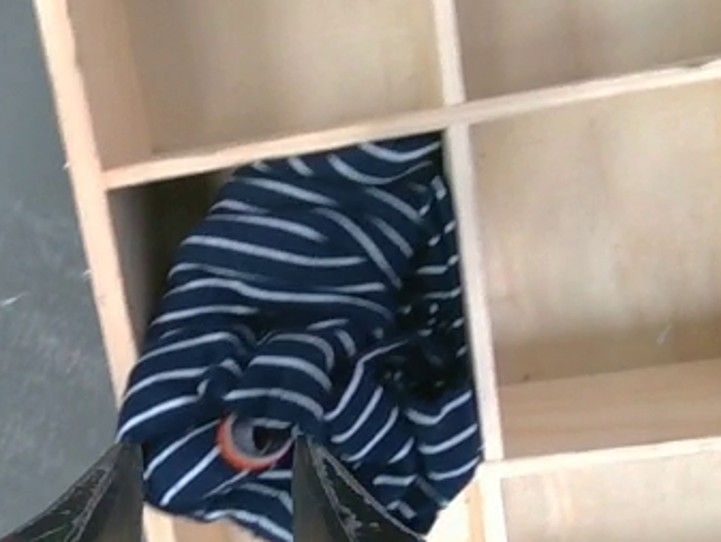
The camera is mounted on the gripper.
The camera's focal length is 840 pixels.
Based on this photo, what's the distance between the spot at pixel (x=345, y=43) and the spot at pixel (x=289, y=144) in mm? Answer in a sentence. Answer: The actual distance between the spot at pixel (x=345, y=43) and the spot at pixel (x=289, y=144) is close to 56 mm.
Based on this photo, what's the distance between the spot at pixel (x=418, y=256) and the spot at pixel (x=653, y=534) in mm? Answer in a sentence. Answer: The actual distance between the spot at pixel (x=418, y=256) and the spot at pixel (x=653, y=534) is close to 117 mm.
Based on this photo, what's the distance between the spot at pixel (x=356, y=219) and the spot at pixel (x=685, y=487) in mm? Answer in a sentence. Answer: The actual distance between the spot at pixel (x=356, y=219) and the spot at pixel (x=685, y=487) is close to 128 mm.
From where this photo was taken, how far away is the spot at pixel (x=653, y=534) in mm? Answer in a sentence. Answer: The depth of the spot at pixel (x=653, y=534) is 239 mm.
The spot at pixel (x=418, y=256) or the spot at pixel (x=685, y=487), farther from camera? Answer in a sentence. Answer: Of the spot at pixel (x=418, y=256) and the spot at pixel (x=685, y=487), the one with the larger depth is the spot at pixel (x=685, y=487).
I'd like the distance from the camera to the spot at pixel (x=345, y=43). Measure in mm. Answer in a sentence. Answer: Looking through the camera, the spot at pixel (x=345, y=43) is about 220 mm away.
Tell me: the spot at pixel (x=58, y=305) or the spot at pixel (x=289, y=144), which is nearer the camera? Answer in a sentence. Answer: Of the spot at pixel (x=58, y=305) and the spot at pixel (x=289, y=144), nearest the camera position is the spot at pixel (x=289, y=144).
Is the spot at pixel (x=356, y=219) out past 400 mm from the camera? Answer yes or no. Answer: no
